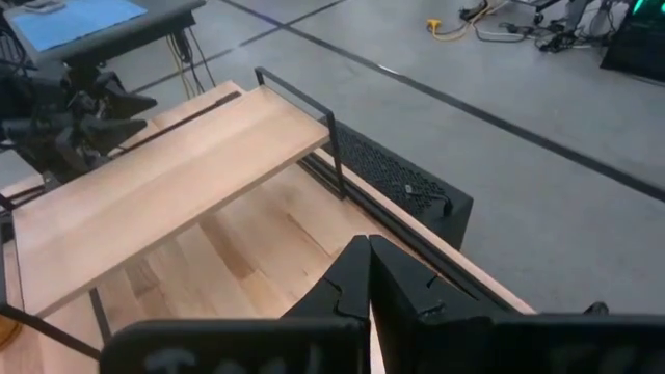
Hey, which is nearer the camera, the spot at [585, 143] or the spot at [337, 39]? The spot at [585, 143] is in front.
Farther one, the spot at [510, 26] or the spot at [407, 202]? My answer is the spot at [510, 26].
distance the spot at [510, 26] and the spot at [585, 143]
In m, please. Looks like 1.48 meters.
Please estimate how far the spot at [407, 202] lies from the spot at [337, 39]. In m, please. roughly 2.51 meters
Estimate the distance between the camera and the spot at [596, 39]. In m, please. Depth: 2.41 meters.
Is the camera closer to the spot at [360, 334] than to the spot at [325, 196]? Return a boolean. true
